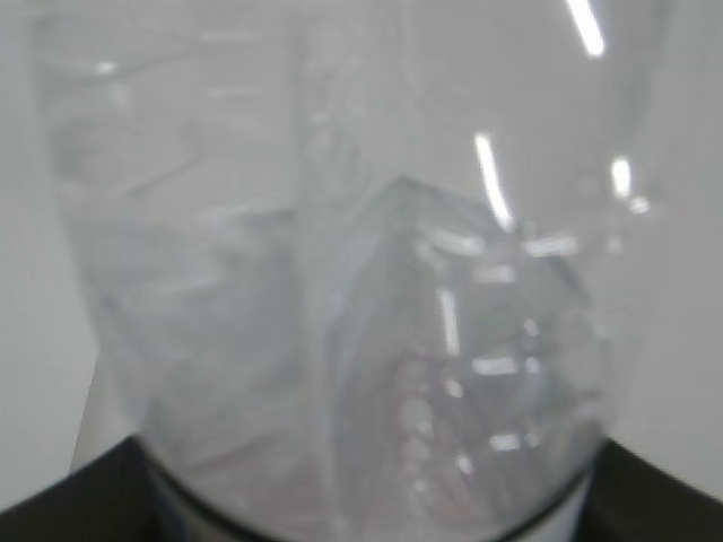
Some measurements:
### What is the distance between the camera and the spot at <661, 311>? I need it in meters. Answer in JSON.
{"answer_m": 0.364}

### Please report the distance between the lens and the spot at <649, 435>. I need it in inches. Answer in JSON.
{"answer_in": 14.0}

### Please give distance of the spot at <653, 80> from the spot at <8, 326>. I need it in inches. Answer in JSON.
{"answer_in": 18.5}

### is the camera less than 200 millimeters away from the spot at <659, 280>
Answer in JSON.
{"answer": false}

